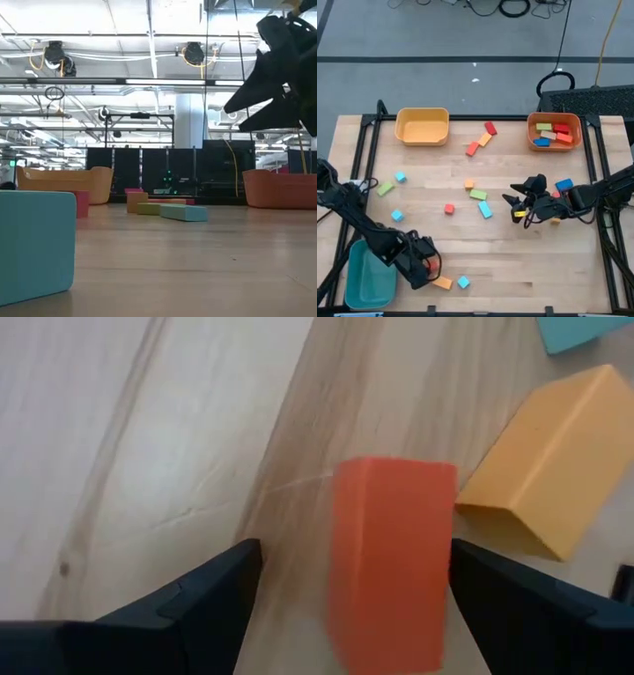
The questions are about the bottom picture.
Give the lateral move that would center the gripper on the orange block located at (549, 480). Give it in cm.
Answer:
5.8cm right
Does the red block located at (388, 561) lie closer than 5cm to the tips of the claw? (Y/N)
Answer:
Y
